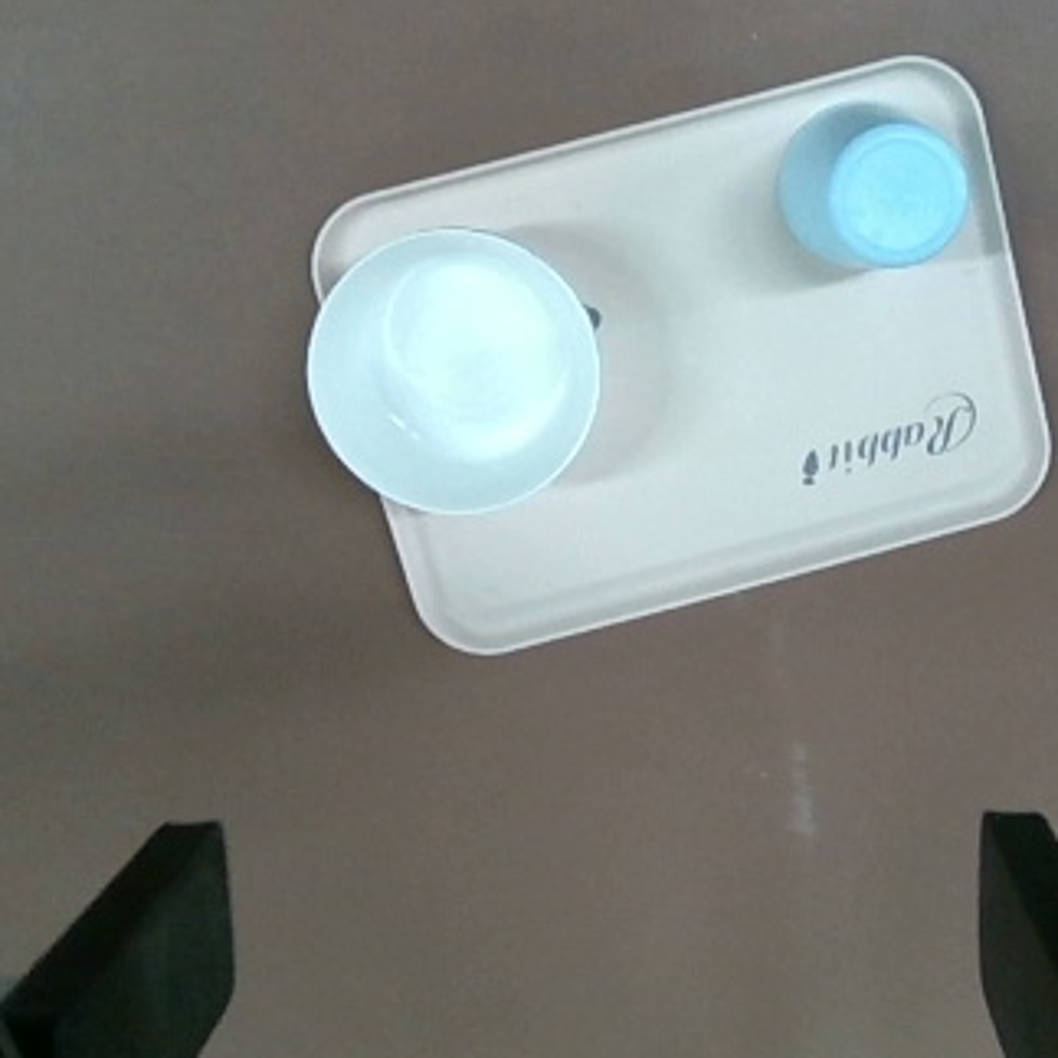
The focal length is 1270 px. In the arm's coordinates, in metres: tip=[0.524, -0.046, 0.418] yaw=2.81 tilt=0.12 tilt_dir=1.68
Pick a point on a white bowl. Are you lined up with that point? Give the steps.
White bowl: at (453, 345)
Going straight down, the gripper lands at: (622, 319)
Offset right in the picture ≈ -0.074 m
Offset up in the picture ≈ -0.006 m
Picture right, in the arm's axes = (cos(yaw), sin(yaw)) = (cos(2.81), sin(2.81)) = (-0.946, 0.326)
Picture up, in the arm's axes = (-sin(yaw), cos(yaw)) = (-0.326, -0.946)
Move = offset right × picture right + offset up × picture up = -0.074 × (-0.946, 0.326) + (-0.006) × (-0.326, -0.946) = (0.072, -0.018) m
Target = tip + move = (0.524, -0.046) + (0.072, -0.018) = (0.596, -0.064) m
Length of the move = √(0.072² + (-0.018)²) = 0.074 m
Lined up (within 0.02 m)? 0.074 ≥ 0.02, so no
